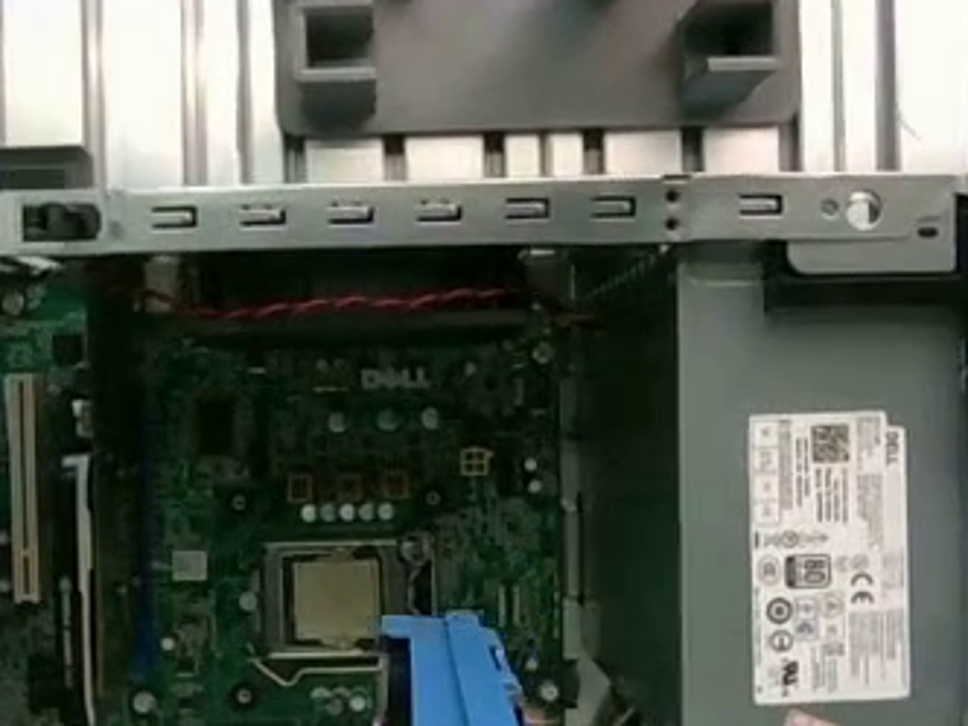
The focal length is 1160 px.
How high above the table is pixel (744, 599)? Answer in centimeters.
Measured up from the table, pixel (744, 599) is at 15.7 centimeters.
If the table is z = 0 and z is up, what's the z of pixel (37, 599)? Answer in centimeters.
Pixel (37, 599) is 3.2 centimeters above the table.
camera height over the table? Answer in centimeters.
The camera is 46.1 centimeters above the table.
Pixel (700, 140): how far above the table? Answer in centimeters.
Measured up from the table, pixel (700, 140) is at 0.0 centimeters.
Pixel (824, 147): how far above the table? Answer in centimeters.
Measured up from the table, pixel (824, 147) is at 0.0 centimeters.
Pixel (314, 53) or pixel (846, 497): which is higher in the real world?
Of pixel (314, 53) and pixel (846, 497), pixel (846, 497) is higher.
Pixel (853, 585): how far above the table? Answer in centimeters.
Pixel (853, 585) is 15.7 centimeters above the table.
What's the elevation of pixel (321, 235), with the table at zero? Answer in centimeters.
Pixel (321, 235) is 17.2 centimeters above the table.
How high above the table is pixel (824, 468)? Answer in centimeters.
Pixel (824, 468) is 15.7 centimeters above the table.
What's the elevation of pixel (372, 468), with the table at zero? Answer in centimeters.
Pixel (372, 468) is 1.7 centimeters above the table.
